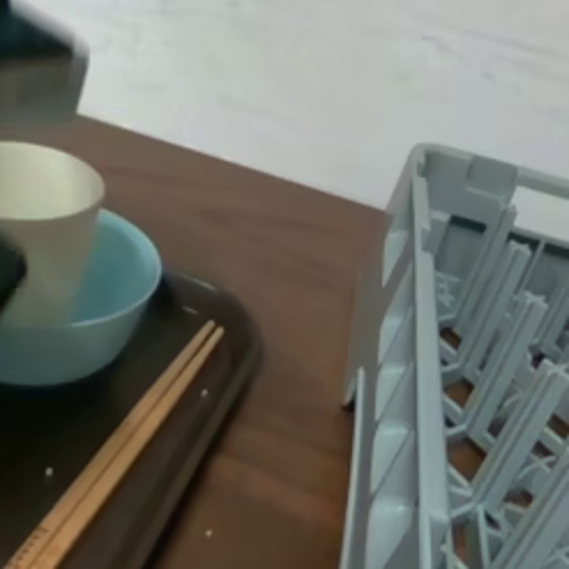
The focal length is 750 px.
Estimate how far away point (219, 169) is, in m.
0.62
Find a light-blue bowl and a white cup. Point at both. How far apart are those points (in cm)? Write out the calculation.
Light-blue bowl: pixel (31, 355), depth ≈ 33.3 cm
White cup: pixel (31, 192), depth ≈ 33.8 cm
Offset in the image plane ≈ 7.3 cm
Depth offset = 33.8 − 33.3 = 0.5 cm
Straight-line distance = √(offset in the image plane² + depth offset²) = √(7.3² + 0.5²) = 7.3 cm
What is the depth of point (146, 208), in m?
0.53
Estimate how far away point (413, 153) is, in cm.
46.0
